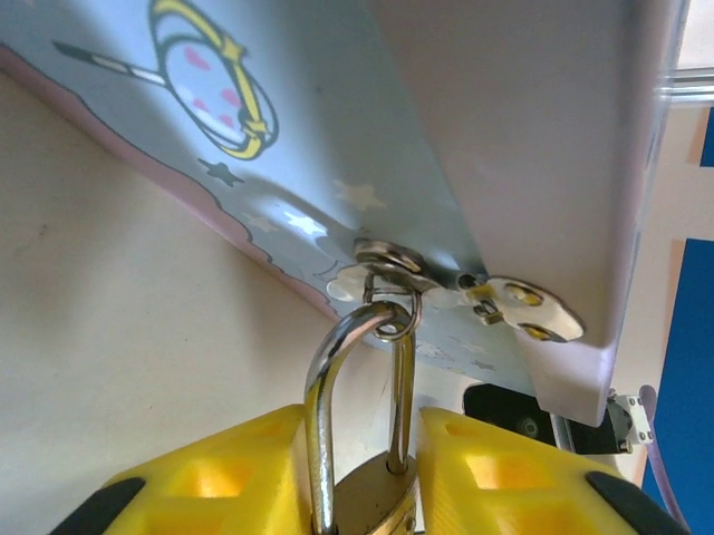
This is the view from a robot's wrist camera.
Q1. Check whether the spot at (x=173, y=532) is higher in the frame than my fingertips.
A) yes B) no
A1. B)

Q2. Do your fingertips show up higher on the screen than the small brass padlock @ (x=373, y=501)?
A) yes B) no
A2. A)

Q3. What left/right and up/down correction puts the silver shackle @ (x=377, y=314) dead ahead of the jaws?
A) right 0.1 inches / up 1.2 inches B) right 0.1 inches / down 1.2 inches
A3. A)

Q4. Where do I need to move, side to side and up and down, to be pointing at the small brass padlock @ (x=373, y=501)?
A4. right 0.1 inches / down 0.5 inches

